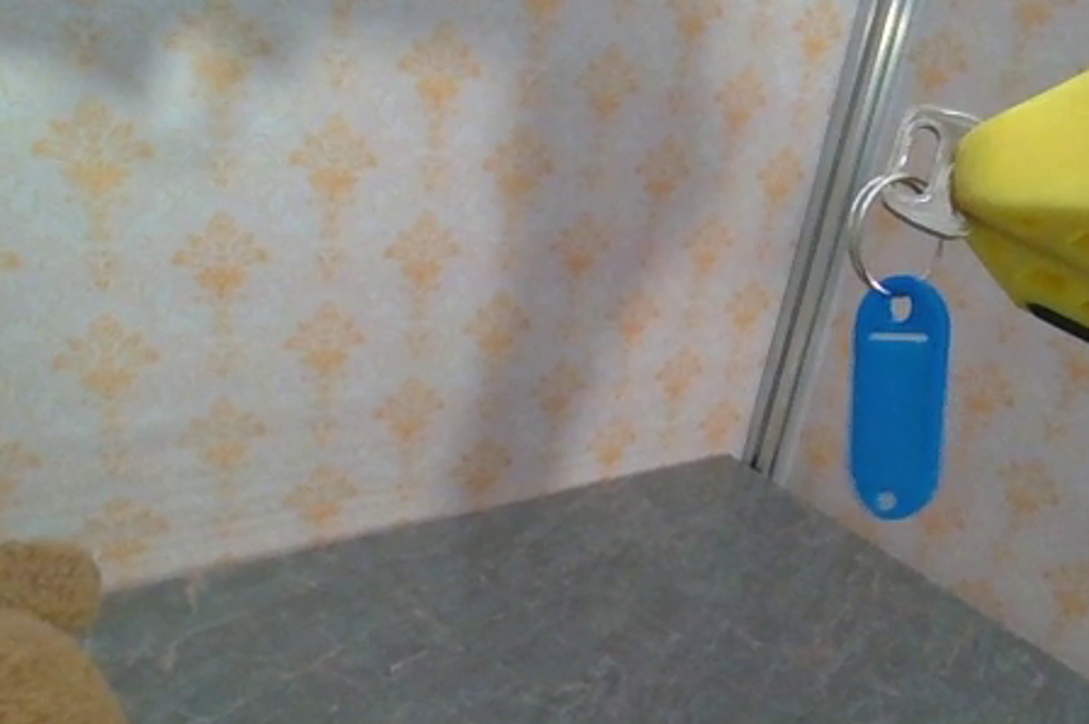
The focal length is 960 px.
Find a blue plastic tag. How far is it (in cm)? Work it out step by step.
Pixel: (905, 326)
Opposite edges: (895, 519), (904, 276)
Span in pixels = √((904 - 895)² + (519 - 276)²) = 243 px
Real span ≈ 4.8 cm
Depth = focal length · real span / span in pixels = 960 · 4.8 / 243 = 19.0 cm
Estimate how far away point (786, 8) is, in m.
0.787
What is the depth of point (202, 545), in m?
0.684
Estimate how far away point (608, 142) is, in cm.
74.2
